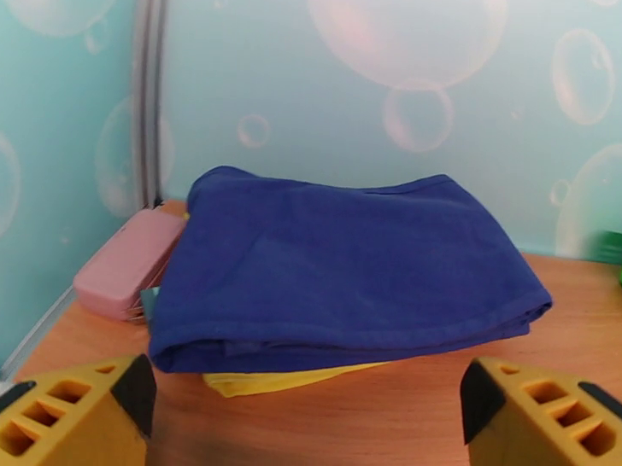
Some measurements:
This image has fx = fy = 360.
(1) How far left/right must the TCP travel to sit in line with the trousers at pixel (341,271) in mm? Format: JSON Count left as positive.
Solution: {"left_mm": -21}
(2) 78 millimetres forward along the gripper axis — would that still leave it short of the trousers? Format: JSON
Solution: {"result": true}
